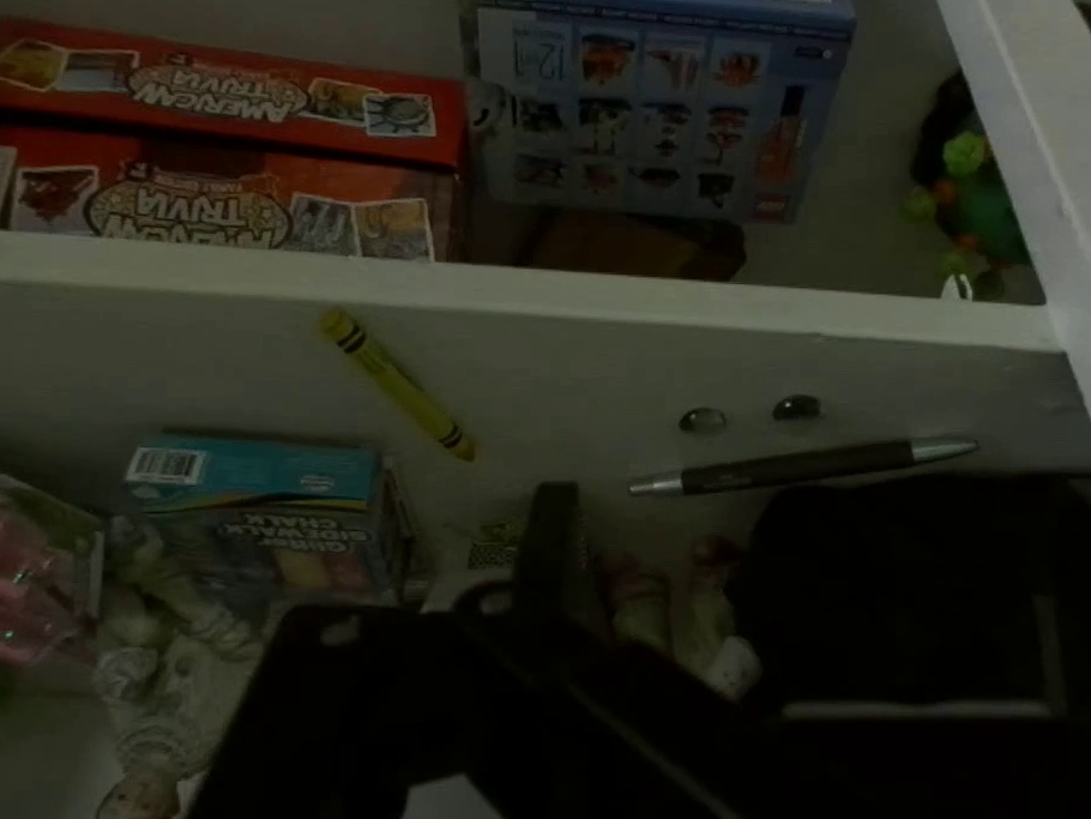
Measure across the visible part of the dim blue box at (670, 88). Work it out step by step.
True size ≈ 18.4 cm
Endpoints: (487, 88), (836, 88)
Apparent size = 836 - 487 = 349 px
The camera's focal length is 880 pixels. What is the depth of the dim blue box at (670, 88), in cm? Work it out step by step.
Distance from the camera = focal length × true size / apparent size = 880 × 18.4 / 349 = 46.4 cm
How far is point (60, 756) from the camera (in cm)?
54.0
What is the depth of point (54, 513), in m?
0.320
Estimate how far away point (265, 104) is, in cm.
49.5
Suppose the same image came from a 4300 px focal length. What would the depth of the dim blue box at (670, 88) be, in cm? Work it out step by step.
Distance from the camera = focal length × true size / apparent size = 4300 × 18.4 / 349 = 226.7 cm
